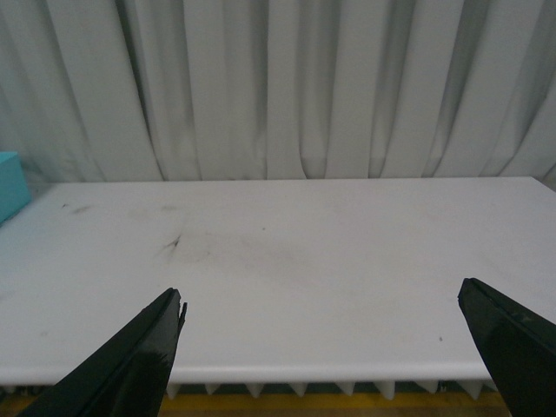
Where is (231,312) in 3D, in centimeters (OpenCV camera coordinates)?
(-5.8, 12.3, 42.7)

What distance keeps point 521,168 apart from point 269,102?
535 millimetres

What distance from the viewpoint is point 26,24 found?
0.53 m

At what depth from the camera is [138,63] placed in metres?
0.59

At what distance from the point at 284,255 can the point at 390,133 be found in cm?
33.0

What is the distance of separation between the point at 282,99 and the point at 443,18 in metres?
0.28

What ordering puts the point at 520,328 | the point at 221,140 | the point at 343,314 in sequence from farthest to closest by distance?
1. the point at 221,140
2. the point at 343,314
3. the point at 520,328

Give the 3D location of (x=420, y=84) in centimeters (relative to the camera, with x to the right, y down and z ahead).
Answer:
(24.7, -22.2, 59.5)

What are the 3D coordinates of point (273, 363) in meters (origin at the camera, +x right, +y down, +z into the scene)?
(-0.005, 0.160, 0.366)

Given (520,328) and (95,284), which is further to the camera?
(95,284)

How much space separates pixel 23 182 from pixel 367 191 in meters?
0.64

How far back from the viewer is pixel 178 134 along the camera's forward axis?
2.122ft

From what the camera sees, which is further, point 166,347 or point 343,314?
point 343,314

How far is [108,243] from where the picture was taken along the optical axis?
1.792 feet

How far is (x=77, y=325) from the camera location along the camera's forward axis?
41.3cm

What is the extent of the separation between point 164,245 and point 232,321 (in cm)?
19.3

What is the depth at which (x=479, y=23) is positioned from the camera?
545mm

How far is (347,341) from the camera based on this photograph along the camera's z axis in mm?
388

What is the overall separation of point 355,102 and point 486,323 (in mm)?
570

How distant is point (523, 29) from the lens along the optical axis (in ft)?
1.78

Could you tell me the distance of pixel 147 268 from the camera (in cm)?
49.5

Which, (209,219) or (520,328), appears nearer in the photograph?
(520,328)

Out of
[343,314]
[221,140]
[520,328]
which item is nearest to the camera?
[520,328]
